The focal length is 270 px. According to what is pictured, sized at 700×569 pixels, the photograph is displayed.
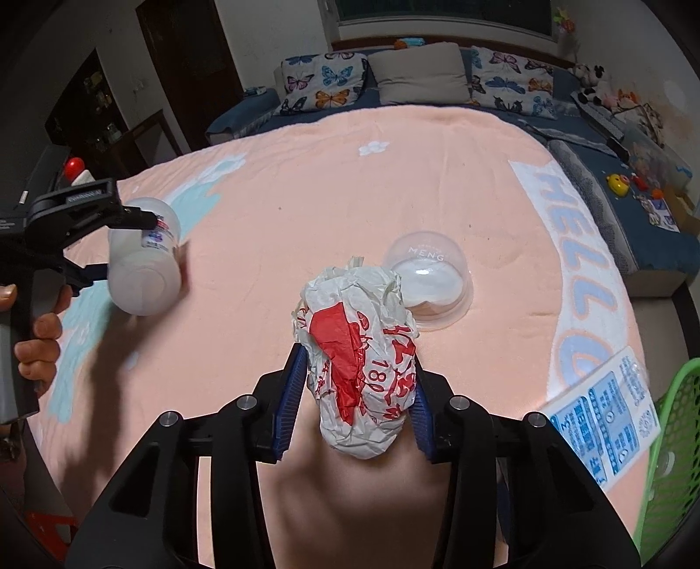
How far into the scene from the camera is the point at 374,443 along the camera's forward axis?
0.298 ft

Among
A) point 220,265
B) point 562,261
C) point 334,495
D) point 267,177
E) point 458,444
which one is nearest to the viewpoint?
point 458,444

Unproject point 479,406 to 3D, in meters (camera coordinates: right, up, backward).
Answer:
(0.040, -0.039, -0.071)

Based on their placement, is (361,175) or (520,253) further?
(361,175)

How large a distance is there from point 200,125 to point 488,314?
9.509 feet

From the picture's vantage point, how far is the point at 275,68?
5.028ft

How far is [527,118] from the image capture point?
1.10 meters

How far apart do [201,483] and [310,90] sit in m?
1.86

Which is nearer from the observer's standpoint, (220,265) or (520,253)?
(520,253)

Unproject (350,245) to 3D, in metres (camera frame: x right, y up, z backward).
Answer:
(-0.001, 0.029, -0.217)

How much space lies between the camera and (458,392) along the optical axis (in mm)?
136

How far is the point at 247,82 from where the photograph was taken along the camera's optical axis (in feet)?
5.36

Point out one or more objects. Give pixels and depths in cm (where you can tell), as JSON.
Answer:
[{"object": "clear dome lid", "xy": [427, 280]}, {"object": "peach blanket", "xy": [350, 184], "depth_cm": 27.3}, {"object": "blue printed sheet", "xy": [606, 416]}, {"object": "green basket", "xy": [676, 460]}, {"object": "crumpled wrapper", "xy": [361, 359], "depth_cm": 9.6}]

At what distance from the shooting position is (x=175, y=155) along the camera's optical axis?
223.6 cm

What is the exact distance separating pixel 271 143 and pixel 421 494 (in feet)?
1.57

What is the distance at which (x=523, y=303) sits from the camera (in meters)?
0.16

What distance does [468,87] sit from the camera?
1.26 meters

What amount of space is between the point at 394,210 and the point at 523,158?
21.3 centimetres
